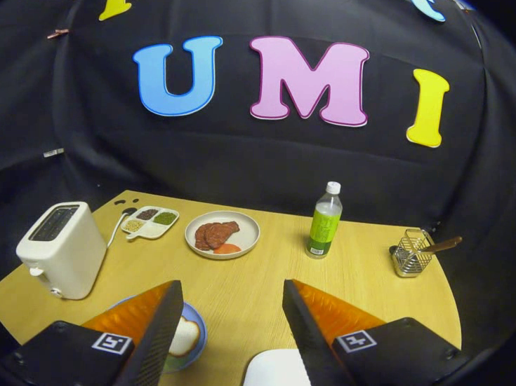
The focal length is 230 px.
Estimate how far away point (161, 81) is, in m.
0.652
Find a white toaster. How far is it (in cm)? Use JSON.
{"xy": [62, 249], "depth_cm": 32.9}
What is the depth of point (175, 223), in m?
0.700
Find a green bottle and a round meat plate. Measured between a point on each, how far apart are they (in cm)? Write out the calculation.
Green bottle: pixel (325, 221), depth ≈ 47.6 cm
Round meat plate: pixel (222, 234), depth ≈ 60.1 cm
Offset in the image plane ≈ 23.9 cm
Depth offset = 60.1 − 47.6 = 12.5 cm
Distance = √(offset in the image plane² + depth offset²) = √(23.9² + 12.5²) = 27.0 cm
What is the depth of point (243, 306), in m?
0.408
